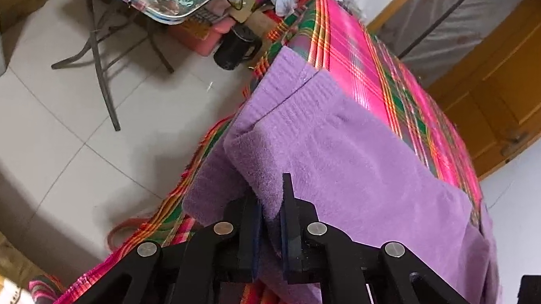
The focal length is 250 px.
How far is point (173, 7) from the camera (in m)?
0.392
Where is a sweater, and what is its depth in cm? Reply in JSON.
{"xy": [339, 144], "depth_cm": 16.6}
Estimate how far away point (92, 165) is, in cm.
63.5
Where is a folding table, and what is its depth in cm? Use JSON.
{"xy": [162, 10], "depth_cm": 37.2}
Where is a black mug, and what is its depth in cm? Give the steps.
Location: (237, 50)
Edges: (218, 66), (253, 31)
Size in pixels = sqrt((253 - 218)^2 + (66 - 31)^2) = 49 px
Actual size: about 25.6 cm
Depth = focal length * actual size / size in pixels = 250 * 25.6 / 49 = 130.6 cm
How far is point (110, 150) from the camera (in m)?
0.702
